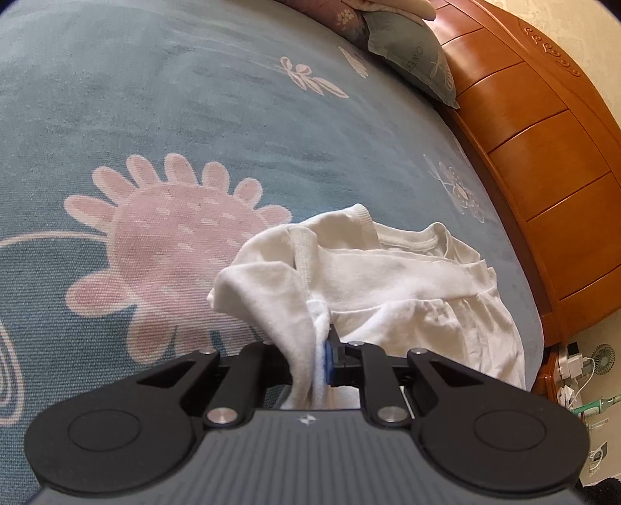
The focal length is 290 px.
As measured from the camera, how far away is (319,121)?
291 mm

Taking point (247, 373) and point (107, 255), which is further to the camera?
point (107, 255)

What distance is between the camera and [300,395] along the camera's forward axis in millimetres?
101

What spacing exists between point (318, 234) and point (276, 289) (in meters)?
0.083

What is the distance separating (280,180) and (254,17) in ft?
1.273

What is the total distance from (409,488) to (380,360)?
5.3 cm

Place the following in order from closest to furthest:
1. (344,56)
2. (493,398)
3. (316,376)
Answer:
(493,398), (316,376), (344,56)

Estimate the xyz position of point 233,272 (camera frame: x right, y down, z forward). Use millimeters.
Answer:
(-28, 4, 110)

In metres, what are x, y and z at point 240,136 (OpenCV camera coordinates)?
(-0.052, -0.098, 0.207)

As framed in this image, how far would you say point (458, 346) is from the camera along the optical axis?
23.4 cm

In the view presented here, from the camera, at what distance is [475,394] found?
0.063 meters

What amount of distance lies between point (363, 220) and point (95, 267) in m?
0.187

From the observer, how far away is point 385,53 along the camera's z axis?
0.624 metres

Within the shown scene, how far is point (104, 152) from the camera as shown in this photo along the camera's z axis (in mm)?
129

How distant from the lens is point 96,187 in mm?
119

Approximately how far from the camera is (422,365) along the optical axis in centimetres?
8.5

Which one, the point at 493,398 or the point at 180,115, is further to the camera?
the point at 180,115
